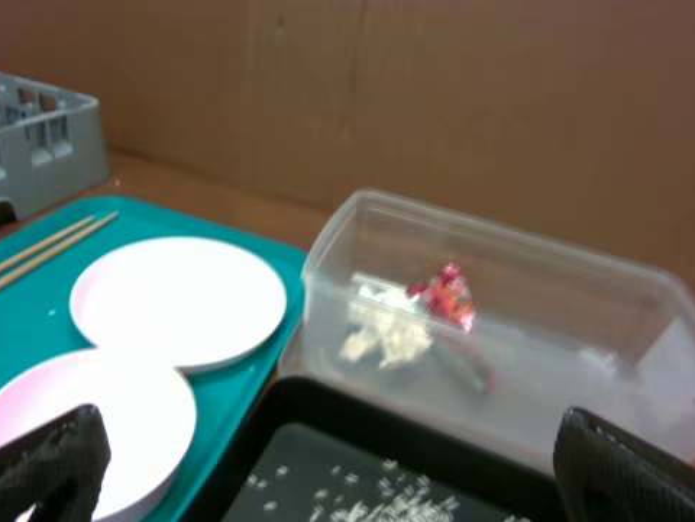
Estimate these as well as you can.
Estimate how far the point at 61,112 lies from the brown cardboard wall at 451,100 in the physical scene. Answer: around 18.0 inches
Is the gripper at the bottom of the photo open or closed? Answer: The gripper is open, as its two dark fingers are set well apart.
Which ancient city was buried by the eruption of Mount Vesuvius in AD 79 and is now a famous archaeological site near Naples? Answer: The city was Pompeii.
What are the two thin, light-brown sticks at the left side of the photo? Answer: They appear to be a pair of wooden chopsticks.
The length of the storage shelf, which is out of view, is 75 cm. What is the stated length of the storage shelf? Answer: 75 cm
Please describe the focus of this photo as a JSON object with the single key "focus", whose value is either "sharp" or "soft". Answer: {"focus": "soft"}
